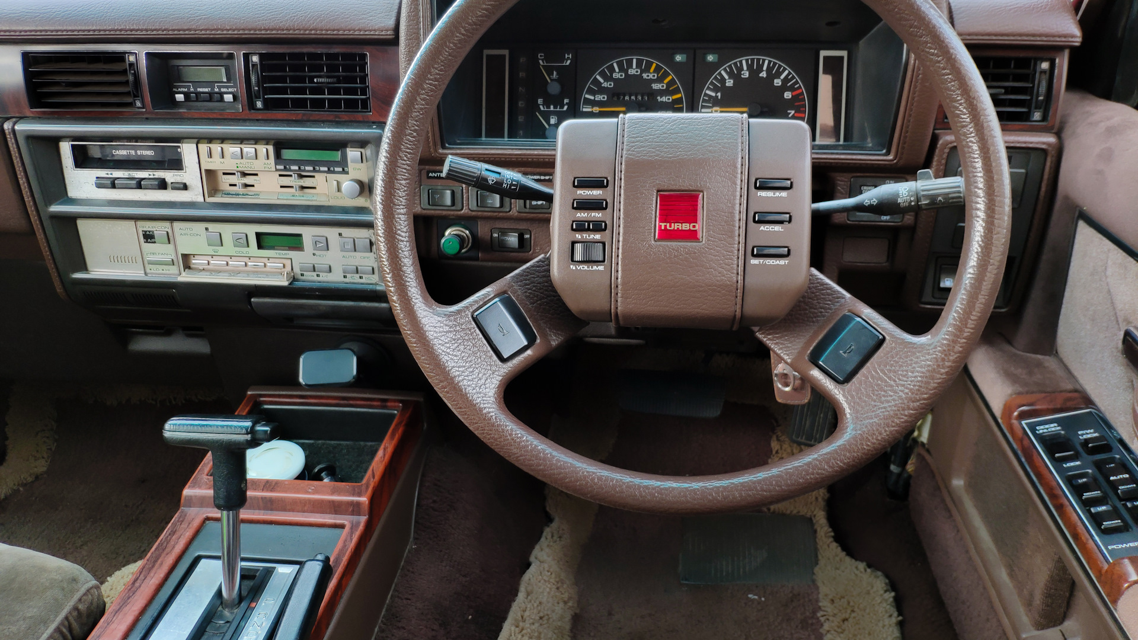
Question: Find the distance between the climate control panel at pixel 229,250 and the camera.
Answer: 27.0 inches from the camera.

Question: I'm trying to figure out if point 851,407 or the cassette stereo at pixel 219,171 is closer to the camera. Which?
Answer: Pretty sure it's point 851,407.

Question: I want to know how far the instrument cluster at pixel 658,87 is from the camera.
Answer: About 26.0 inches.

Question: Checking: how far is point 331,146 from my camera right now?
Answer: 25.4 inches from the camera.

